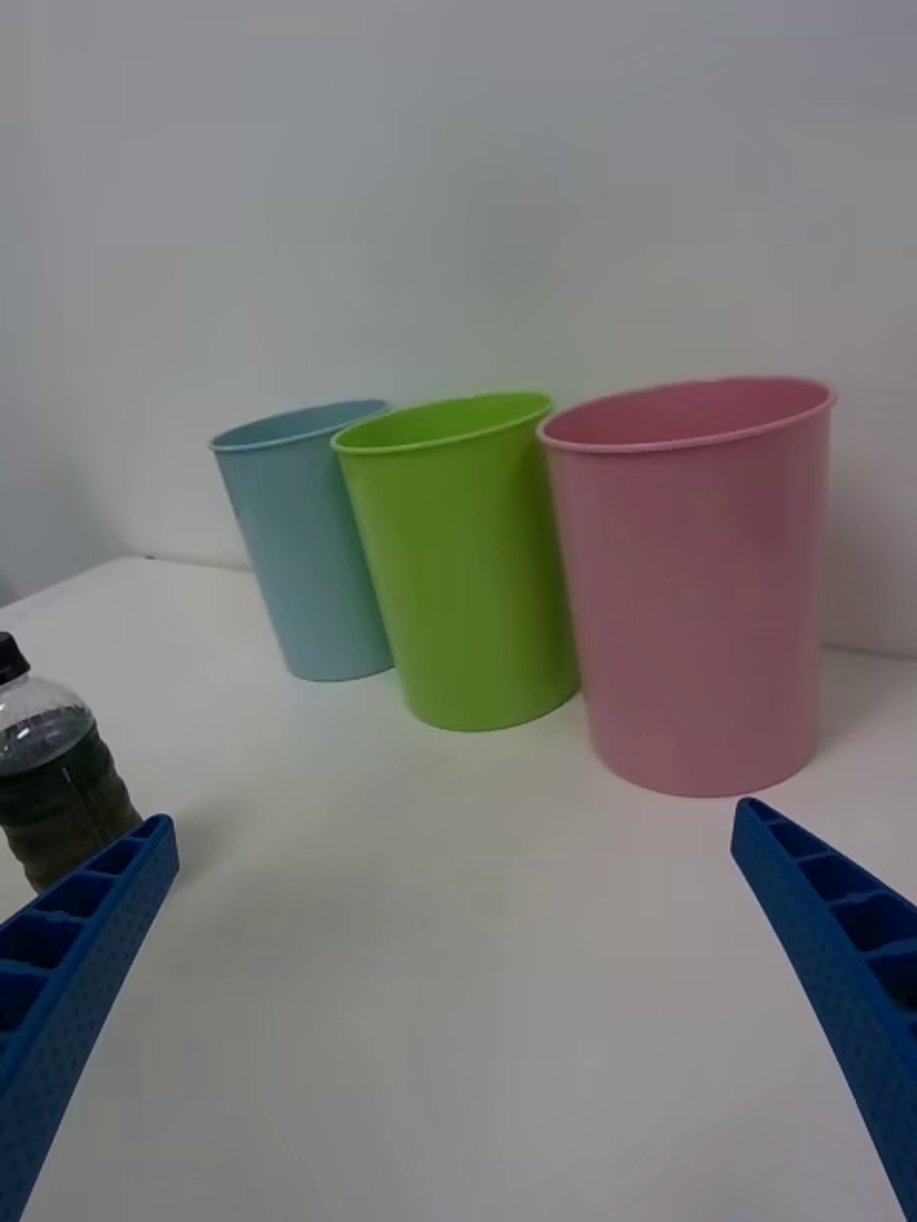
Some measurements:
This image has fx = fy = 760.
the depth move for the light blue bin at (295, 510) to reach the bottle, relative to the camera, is closer
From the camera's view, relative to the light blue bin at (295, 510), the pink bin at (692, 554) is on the right.
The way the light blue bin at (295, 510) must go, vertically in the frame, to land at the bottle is down.
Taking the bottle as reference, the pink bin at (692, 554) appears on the right side in the photo.
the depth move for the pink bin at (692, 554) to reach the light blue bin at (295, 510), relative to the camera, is farther
